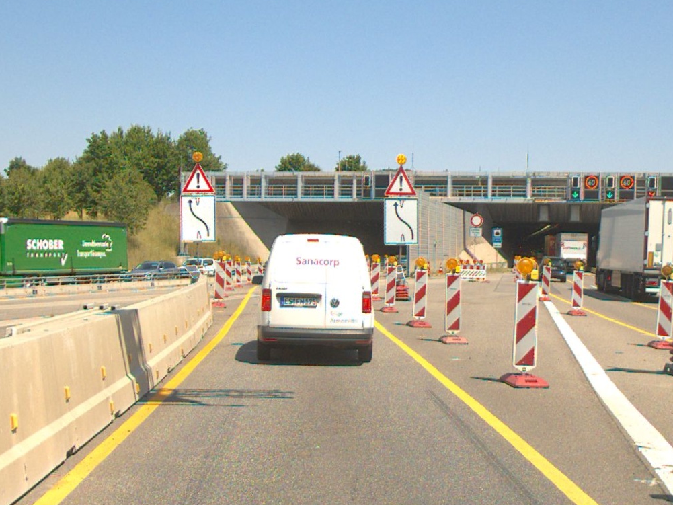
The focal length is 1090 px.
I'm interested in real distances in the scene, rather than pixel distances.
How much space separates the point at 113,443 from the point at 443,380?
586 centimetres

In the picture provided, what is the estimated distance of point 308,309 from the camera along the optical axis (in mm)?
15305

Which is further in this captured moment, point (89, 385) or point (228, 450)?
point (89, 385)

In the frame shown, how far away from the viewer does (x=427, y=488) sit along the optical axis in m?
7.22

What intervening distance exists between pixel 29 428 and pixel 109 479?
642 millimetres

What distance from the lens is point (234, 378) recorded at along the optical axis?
13.8m

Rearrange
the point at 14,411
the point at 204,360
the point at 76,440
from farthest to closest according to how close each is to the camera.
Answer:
the point at 204,360 → the point at 76,440 → the point at 14,411

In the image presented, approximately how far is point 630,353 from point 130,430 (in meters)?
11.7

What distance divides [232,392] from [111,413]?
9.00 feet

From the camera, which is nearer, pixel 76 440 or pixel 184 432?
pixel 76 440

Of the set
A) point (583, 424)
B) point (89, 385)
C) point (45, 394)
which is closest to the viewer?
point (45, 394)

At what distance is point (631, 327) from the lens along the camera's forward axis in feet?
85.4

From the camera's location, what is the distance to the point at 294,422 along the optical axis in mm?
10006

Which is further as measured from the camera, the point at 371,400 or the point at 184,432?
the point at 371,400

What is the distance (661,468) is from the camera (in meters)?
8.02

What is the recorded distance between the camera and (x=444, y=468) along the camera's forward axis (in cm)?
803

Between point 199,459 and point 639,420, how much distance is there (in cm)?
490

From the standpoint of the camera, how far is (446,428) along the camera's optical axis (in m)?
9.73

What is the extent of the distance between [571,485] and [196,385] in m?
6.08

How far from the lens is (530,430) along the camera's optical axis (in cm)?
971

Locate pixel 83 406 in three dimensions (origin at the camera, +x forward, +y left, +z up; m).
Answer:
(8.78, 2.04, -1.18)

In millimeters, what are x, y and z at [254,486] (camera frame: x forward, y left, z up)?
(7378, 557, -1515)

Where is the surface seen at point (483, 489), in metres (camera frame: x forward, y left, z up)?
(7.29, -0.99, -1.52)
